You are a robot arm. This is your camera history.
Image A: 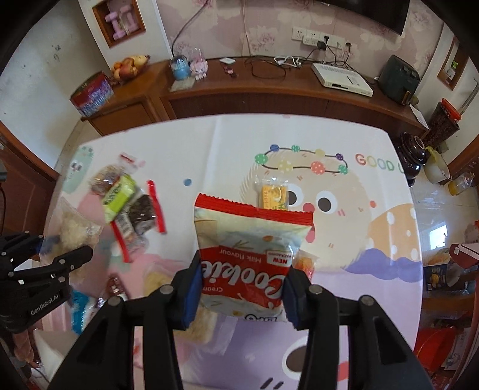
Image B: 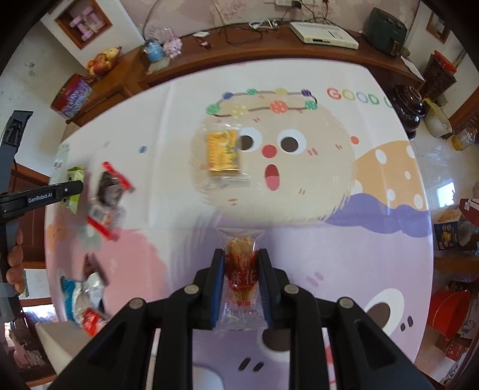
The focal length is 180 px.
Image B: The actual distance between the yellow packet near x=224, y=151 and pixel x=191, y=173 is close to 4.3 centimetres.
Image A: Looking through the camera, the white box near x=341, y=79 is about 68.0 centimetres away.
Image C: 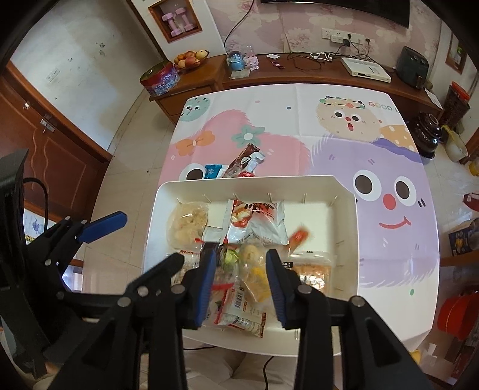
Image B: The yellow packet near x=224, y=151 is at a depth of 15.3 centimetres.
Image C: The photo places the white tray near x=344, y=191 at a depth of 23.2 centimetres.
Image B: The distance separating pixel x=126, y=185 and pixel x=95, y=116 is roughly 92.2 centimetres.
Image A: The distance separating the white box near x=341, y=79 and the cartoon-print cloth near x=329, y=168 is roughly 87.9 centimetres.
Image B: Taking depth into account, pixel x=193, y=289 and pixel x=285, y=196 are 11.2 centimetres apart.
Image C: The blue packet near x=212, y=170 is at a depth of 35.8 centimetres.
